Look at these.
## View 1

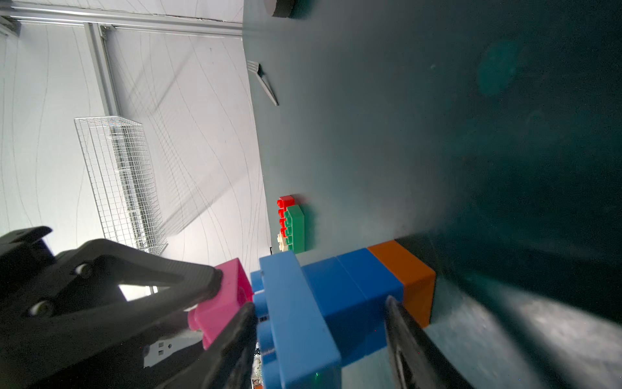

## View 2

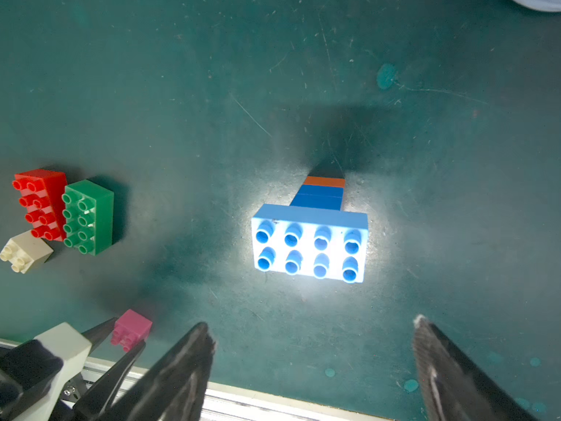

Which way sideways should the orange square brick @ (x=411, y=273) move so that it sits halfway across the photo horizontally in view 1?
left
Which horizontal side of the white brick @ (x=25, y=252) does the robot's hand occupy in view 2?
right
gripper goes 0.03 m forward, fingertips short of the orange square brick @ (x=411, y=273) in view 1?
no
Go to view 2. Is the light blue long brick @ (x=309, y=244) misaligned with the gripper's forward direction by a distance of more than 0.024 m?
no
